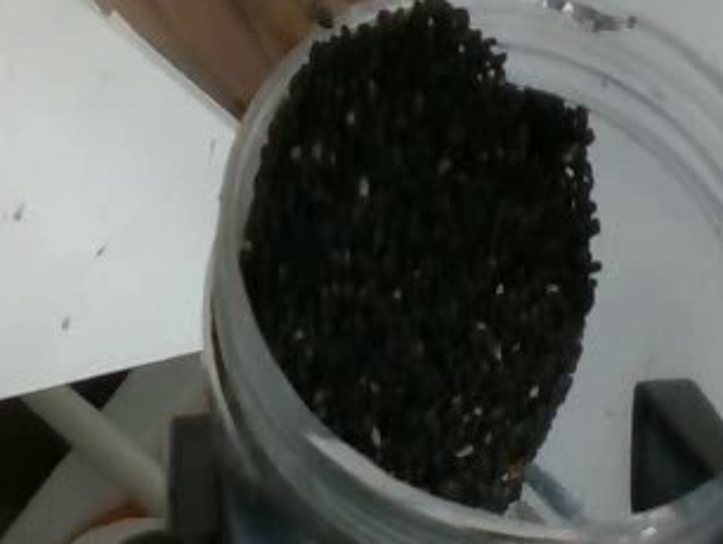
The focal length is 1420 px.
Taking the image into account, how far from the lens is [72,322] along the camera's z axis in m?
0.636

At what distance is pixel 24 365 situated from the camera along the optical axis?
62.1cm

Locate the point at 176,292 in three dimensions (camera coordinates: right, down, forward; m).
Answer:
(-0.097, 0.010, 0.742)

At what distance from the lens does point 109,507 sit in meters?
1.340

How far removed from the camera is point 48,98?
0.462 m

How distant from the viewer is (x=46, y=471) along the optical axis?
56.47 inches

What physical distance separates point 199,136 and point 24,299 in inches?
4.09

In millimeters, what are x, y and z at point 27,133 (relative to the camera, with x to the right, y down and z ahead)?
(-111, -46, 467)

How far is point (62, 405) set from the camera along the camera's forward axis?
1277mm

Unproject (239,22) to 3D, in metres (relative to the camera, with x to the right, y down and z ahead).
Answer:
(-0.034, -0.069, 0.396)

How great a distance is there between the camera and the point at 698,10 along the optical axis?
900 mm

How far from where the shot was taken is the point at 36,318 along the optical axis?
0.593 metres

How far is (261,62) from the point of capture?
1.294 feet
